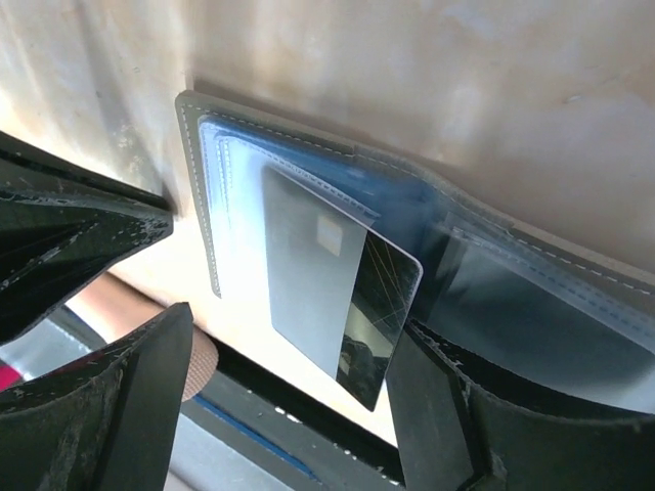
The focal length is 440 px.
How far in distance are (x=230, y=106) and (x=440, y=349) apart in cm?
9.0

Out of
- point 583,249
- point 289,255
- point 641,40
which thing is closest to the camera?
point 641,40

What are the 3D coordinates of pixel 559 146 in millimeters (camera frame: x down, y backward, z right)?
(-21, -96, 48)

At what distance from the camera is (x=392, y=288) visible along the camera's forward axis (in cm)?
11.6

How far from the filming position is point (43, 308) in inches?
5.84

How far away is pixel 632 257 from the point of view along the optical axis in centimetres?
10.3

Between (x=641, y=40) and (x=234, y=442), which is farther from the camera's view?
(x=234, y=442)

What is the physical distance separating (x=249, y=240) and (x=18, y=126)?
0.478 feet

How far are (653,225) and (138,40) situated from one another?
0.145 meters

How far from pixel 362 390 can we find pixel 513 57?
11.0cm

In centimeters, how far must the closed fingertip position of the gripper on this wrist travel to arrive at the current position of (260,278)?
2.6

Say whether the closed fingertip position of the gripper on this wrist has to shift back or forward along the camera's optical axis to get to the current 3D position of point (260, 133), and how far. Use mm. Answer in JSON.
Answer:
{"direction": "back", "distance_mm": 23}

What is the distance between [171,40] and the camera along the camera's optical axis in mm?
127

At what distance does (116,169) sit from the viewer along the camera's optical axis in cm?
18.7

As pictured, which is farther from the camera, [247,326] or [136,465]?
[247,326]

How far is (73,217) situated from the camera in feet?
0.464

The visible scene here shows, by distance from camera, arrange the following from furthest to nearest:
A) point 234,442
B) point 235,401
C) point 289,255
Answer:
point 234,442
point 235,401
point 289,255

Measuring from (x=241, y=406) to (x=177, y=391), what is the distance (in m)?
0.184

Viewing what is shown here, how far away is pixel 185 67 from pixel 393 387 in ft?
0.372

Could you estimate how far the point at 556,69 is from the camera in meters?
0.087

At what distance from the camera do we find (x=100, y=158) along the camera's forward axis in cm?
18.7

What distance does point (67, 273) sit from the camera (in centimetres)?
15.4

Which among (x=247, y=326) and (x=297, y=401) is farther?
(x=297, y=401)

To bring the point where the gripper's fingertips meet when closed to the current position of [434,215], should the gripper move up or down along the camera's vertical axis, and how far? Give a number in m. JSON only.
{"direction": "up", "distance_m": 0.029}

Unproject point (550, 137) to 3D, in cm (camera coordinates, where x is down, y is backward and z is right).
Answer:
(-2.3, -9.6, 4.6)

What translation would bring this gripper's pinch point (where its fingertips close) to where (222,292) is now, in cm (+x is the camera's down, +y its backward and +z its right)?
(0.0, -5.5, -3.5)

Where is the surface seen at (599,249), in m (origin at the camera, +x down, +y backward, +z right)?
(0.001, -0.106, 0.063)
